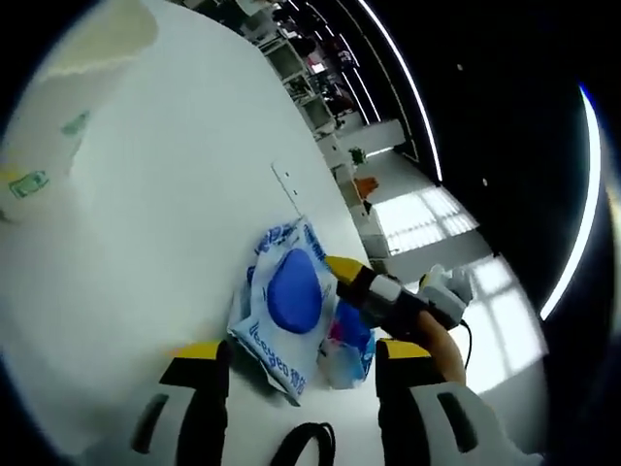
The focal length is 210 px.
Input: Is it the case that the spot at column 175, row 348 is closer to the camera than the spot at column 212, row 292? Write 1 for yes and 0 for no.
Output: 1
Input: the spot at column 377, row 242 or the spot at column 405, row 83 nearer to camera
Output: the spot at column 377, row 242
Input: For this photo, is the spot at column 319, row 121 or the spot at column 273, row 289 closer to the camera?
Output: the spot at column 273, row 289
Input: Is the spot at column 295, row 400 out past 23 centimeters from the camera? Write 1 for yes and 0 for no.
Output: 0
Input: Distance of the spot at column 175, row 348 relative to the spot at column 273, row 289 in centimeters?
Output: ~10 centimeters
